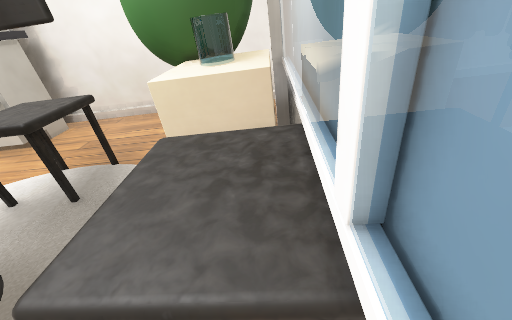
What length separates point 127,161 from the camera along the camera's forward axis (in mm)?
1637

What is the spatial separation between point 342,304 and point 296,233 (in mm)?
97

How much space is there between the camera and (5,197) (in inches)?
49.44

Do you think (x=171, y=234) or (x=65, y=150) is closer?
(x=171, y=234)

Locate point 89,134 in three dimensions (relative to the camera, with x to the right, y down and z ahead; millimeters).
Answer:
(-1586, -243, 2229)

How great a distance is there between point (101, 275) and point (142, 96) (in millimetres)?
2596

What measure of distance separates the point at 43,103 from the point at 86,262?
1.471 metres

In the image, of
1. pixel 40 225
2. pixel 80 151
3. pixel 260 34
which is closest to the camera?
pixel 40 225

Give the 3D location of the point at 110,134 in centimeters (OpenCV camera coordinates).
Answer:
(-133.9, -23.5, 215.3)

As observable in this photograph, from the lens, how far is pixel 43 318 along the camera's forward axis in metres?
0.273

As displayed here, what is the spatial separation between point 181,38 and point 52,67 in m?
2.435

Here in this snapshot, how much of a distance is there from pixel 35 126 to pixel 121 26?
161.4cm

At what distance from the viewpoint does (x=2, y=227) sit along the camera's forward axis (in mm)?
1145

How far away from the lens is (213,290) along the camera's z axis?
262 mm

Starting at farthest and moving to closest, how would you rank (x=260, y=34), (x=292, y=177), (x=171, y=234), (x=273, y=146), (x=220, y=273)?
(x=260, y=34) > (x=273, y=146) > (x=292, y=177) > (x=171, y=234) > (x=220, y=273)

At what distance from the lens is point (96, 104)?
2600 mm

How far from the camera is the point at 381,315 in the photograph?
159 mm

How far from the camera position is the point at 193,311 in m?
0.254

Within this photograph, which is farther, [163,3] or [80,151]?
[80,151]

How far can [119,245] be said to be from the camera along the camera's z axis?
13.30 inches

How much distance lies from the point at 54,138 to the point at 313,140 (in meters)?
2.780

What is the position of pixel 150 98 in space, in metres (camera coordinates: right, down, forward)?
(-1.145, -0.667, 2.538)

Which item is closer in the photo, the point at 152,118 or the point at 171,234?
the point at 171,234
